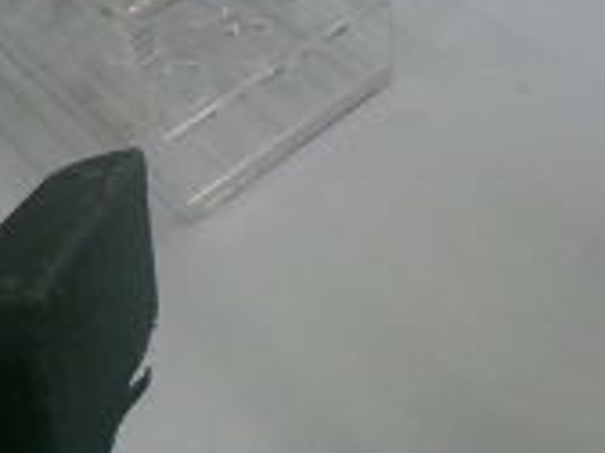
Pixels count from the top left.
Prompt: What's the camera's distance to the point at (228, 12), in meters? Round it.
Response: About 0.23 m

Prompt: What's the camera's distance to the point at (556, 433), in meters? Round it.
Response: About 0.18 m

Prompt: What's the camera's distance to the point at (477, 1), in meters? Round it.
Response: About 0.27 m

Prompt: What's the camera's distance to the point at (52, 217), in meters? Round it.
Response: About 0.09 m

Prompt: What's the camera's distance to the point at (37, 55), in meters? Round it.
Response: About 0.27 m

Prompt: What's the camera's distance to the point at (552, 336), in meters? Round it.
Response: About 0.19 m

